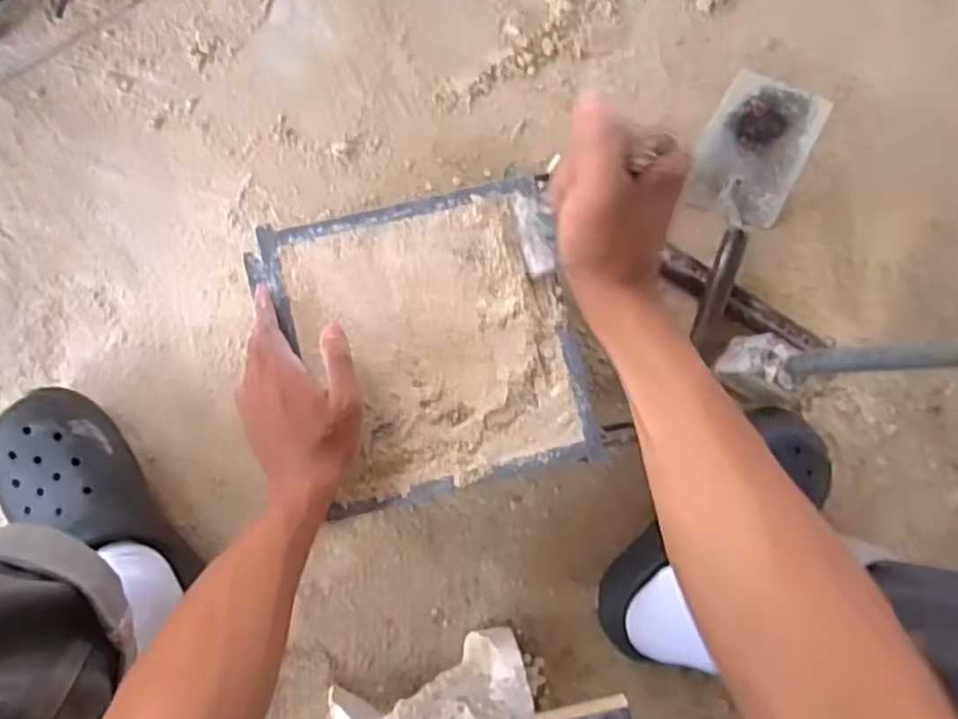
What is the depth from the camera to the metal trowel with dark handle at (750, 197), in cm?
70.4
